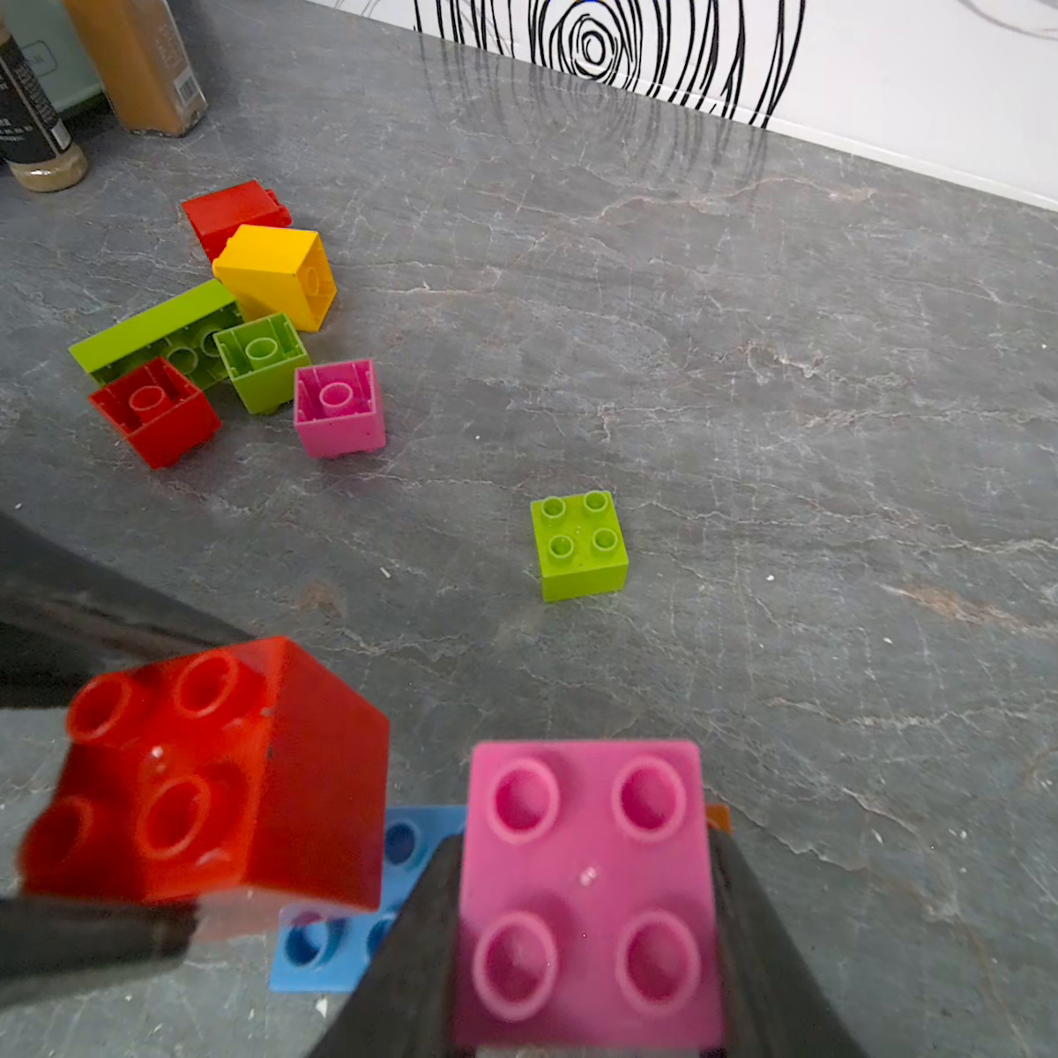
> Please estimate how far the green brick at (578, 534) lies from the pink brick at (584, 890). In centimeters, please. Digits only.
15.1
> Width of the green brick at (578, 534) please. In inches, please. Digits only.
1.2
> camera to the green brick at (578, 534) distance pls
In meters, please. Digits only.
0.219
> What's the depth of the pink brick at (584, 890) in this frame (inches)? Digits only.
2.9
